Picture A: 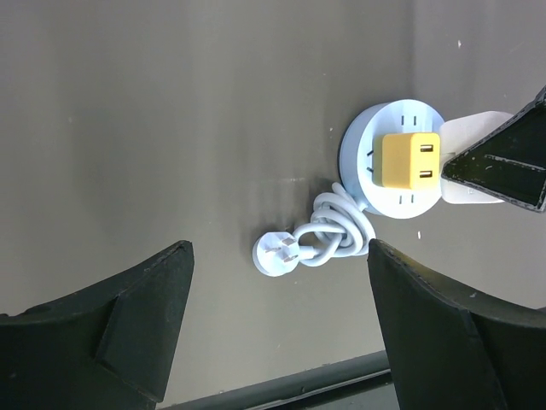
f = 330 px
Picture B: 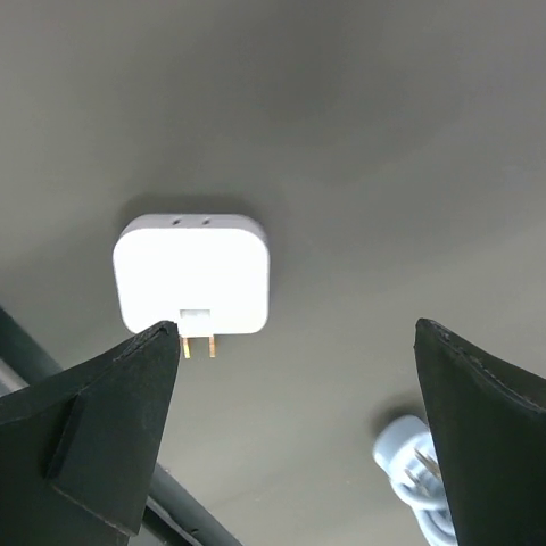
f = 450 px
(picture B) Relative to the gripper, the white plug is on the left.
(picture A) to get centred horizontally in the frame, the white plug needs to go left.
